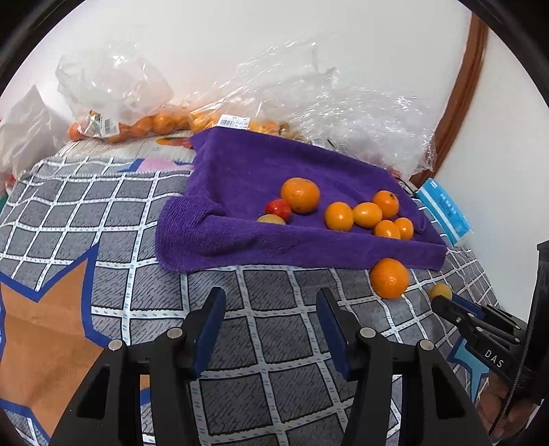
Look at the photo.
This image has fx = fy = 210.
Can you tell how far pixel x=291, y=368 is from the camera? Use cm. 11.2cm
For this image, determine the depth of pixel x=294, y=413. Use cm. 8.9cm
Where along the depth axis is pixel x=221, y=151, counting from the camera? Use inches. 9.2in
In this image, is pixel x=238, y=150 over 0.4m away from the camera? No
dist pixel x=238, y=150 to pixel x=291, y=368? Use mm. 256mm
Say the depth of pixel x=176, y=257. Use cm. 12.9cm
